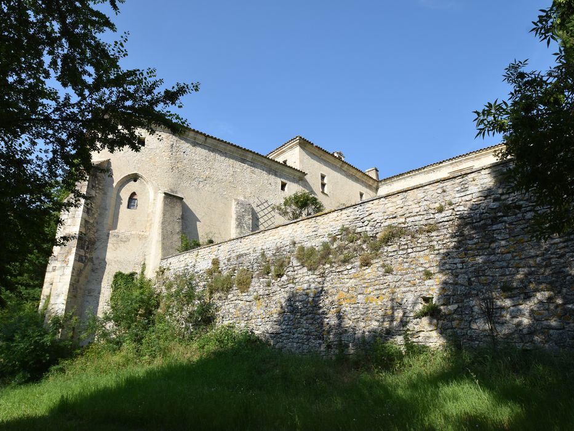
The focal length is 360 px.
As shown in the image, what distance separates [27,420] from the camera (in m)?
6.34

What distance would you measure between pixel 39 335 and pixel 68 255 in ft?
11.4

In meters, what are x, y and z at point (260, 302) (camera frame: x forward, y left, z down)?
(11.23, 0.83, 2.68)

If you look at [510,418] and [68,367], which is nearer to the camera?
[510,418]

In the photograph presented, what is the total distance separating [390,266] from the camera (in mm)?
8912

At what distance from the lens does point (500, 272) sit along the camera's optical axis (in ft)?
24.0

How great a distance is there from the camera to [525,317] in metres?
6.79

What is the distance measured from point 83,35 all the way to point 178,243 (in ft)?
37.1

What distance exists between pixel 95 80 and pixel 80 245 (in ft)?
36.0

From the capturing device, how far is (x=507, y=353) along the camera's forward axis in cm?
642

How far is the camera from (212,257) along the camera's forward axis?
43.9ft

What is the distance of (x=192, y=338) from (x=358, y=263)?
6102mm

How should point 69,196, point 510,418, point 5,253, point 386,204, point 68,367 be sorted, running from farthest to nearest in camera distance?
point 69,196 > point 68,367 > point 386,204 > point 5,253 > point 510,418

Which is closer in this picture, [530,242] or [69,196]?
[530,242]

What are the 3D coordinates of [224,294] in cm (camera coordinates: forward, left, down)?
(1227, 212, 269)

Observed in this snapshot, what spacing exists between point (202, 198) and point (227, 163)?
283cm

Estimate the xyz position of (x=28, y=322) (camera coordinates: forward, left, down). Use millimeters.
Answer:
(12498, 9135, 3793)

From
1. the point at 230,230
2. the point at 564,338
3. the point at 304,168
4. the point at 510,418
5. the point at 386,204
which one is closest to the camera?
the point at 510,418

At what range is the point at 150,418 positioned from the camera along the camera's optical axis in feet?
20.1

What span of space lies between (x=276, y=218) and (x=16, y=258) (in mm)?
16716

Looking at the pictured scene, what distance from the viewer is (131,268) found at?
15.6 metres

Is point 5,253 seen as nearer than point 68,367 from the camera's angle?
Yes

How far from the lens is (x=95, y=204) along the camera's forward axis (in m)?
15.6
